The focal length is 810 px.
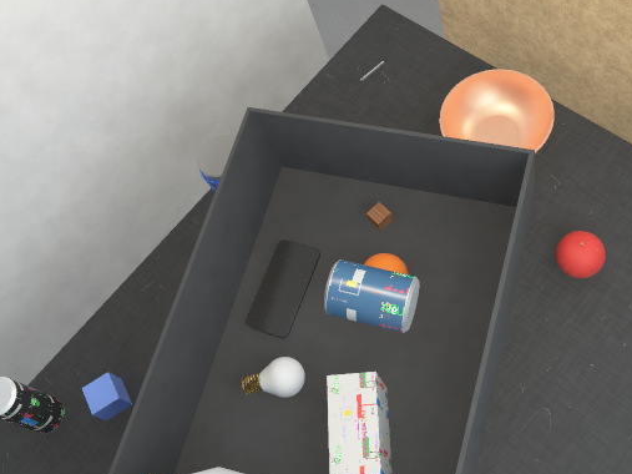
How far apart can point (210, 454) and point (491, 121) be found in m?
0.638

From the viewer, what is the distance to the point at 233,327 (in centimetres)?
119.9

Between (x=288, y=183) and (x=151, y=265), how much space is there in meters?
0.249

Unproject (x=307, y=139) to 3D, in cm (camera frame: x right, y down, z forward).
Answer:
(-1.3, -14.1, 116.9)

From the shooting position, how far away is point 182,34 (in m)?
1.414

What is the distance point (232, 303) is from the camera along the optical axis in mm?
1210

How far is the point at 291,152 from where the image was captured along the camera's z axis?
123.0 cm

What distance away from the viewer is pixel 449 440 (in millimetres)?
1065

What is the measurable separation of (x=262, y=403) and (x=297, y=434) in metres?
0.068

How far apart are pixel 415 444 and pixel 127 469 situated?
36.7 centimetres

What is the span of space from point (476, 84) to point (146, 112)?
0.597 m

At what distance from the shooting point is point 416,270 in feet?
3.831

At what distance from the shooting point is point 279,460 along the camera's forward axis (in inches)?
43.56

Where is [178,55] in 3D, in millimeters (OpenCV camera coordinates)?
(-243, -322, 1438)

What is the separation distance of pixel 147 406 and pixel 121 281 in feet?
2.325

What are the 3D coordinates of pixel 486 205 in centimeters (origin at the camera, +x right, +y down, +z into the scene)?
(24.9, -4.6, 118.2)

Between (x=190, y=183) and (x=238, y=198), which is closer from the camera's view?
(x=238, y=198)

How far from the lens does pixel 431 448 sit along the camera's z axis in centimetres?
106.6

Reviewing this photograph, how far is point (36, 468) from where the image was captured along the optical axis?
46.75 inches
